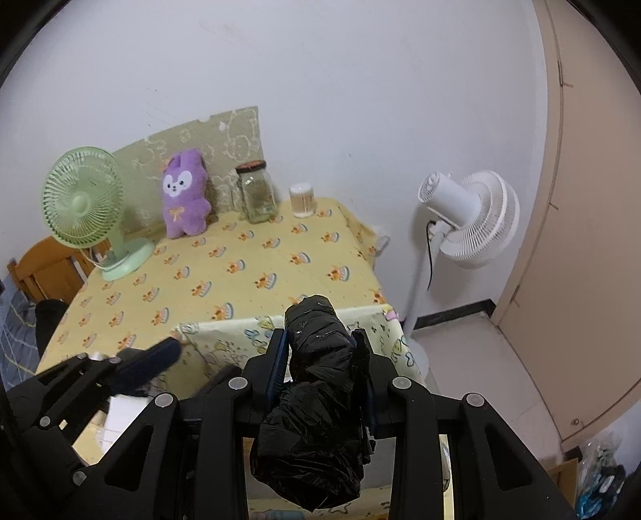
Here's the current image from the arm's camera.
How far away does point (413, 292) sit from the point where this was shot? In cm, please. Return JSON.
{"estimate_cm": 95.0}
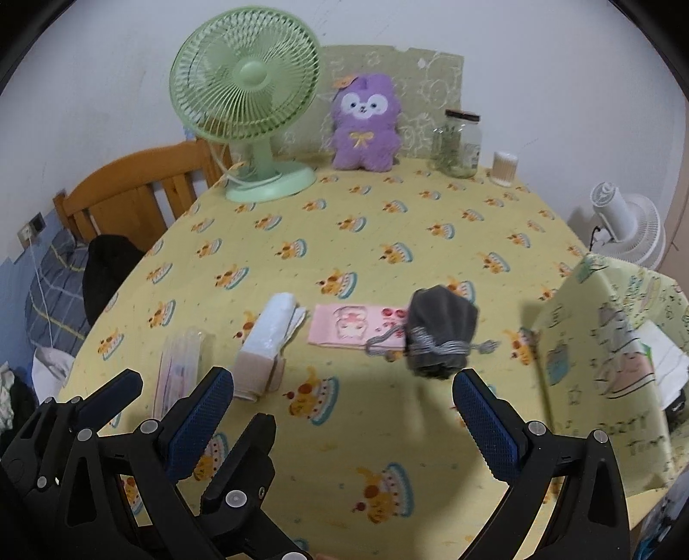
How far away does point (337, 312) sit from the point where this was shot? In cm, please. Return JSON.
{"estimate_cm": 21.6}
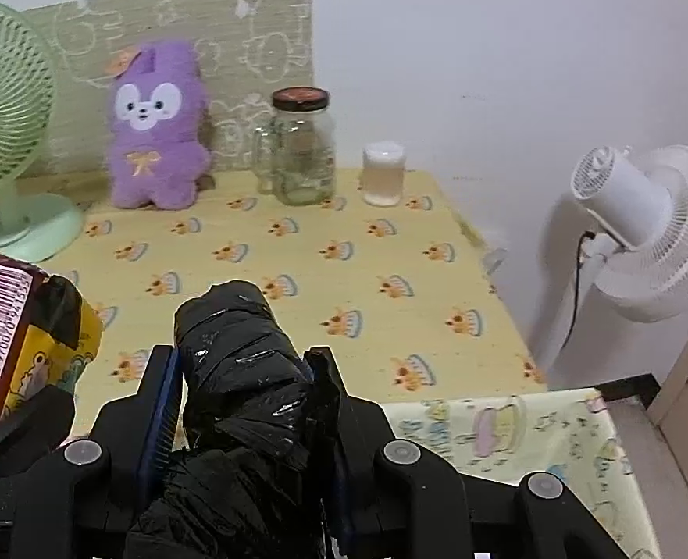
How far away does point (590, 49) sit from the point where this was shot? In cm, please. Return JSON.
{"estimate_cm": 64.4}
